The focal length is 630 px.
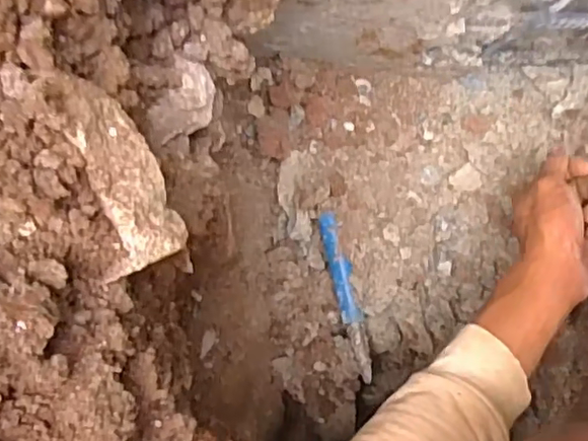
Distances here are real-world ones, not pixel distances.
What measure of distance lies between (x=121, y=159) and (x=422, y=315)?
1.131ft

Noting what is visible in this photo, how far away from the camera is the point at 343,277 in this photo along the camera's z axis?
52.3cm

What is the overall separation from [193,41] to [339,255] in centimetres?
24.1

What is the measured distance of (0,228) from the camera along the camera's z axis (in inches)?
8.58

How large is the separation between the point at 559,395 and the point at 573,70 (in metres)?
0.298

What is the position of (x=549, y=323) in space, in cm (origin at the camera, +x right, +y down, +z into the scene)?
(18.6, 7.6, 43.1)

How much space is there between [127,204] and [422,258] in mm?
347

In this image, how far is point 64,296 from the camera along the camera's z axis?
232mm

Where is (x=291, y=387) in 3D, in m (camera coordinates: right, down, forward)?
(-0.001, 0.146, 0.528)

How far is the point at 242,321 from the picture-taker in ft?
1.627

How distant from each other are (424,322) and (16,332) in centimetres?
37.9

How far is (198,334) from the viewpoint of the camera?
1.444 ft

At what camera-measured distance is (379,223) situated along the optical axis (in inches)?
20.91

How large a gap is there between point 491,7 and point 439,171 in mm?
148

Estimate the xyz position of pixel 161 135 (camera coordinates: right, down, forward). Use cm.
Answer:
(-6.6, -4.1, 33.7)

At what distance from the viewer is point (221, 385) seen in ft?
1.432

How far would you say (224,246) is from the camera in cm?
41.4

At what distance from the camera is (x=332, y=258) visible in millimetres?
529
